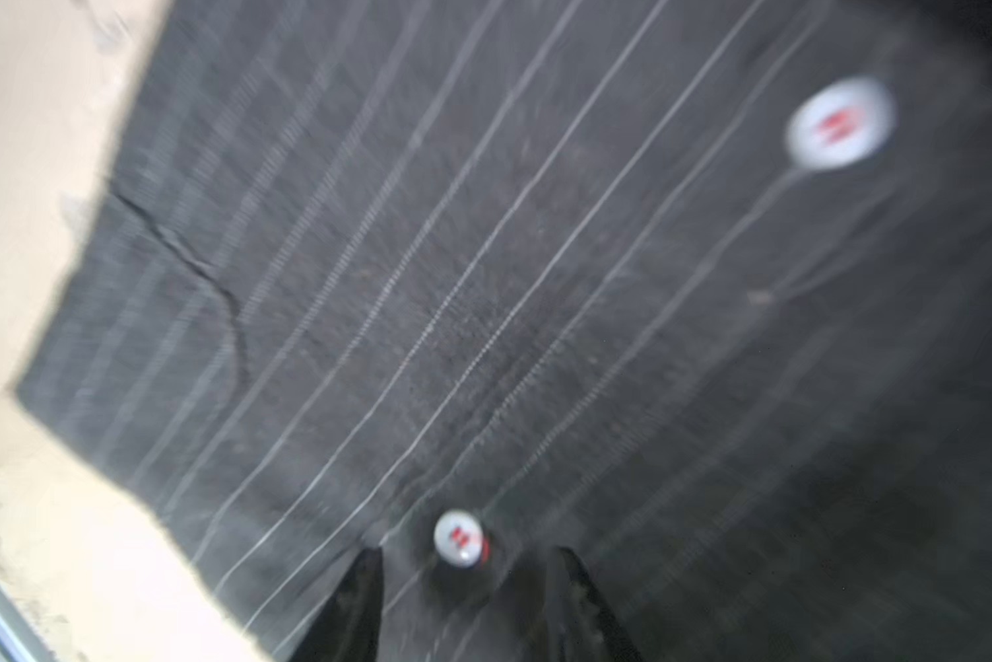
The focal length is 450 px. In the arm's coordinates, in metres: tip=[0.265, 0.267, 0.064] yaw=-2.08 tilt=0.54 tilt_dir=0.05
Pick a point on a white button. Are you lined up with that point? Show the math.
White button: at (844, 121)
Going straight down, the gripper lands at: (503, 501)
Error right in the image ≈ 0.075 m
Error up in the image ≈ 0.089 m
Image right, in the arm's axes = (cos(yaw), sin(yaw)) = (cos(-2.08), sin(-2.08)) = (-0.487, -0.873)
Image up, in the arm's axes = (-sin(yaw), cos(yaw)) = (0.873, -0.487)
Move = error right × image right + error up × image up = 0.075 × (-0.487, -0.873) + 0.089 × (0.873, -0.487) = (0.041, -0.109) m
Target = tip + move = (0.265, 0.267) + (0.041, -0.109) = (0.306, 0.158) m
Length of the move = √(0.041² + (-0.109)²) = 0.116 m
Lined up (within 0.02 m)? 0.116 ≥ 0.02, so no
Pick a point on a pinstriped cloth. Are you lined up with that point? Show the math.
Pinstriped cloth: at (439, 105)
Going straight down, the gripper lands at: (503, 501)
Error right in the image ≈ -0.012 m
Error up in the image ≈ 0.104 m
Image right, in the arm's axes = (cos(yaw), sin(yaw)) = (cos(-2.08), sin(-2.08)) = (-0.487, -0.873)
Image up, in the arm's axes = (-sin(yaw), cos(yaw)) = (0.873, -0.487)
Move = error right × image right + error up × image up = -0.012 × (-0.487, -0.873) + 0.104 × (0.873, -0.487) = (0.097, -0.040) m
Target = tip + move = (0.265, 0.267) + (0.097, -0.040) = (0.362, 0.227) m
Length of the move = √(0.097² + (-0.040)²) = 0.105 m
Lined up (within 0.02 m)? 0.105 ≥ 0.02, so no
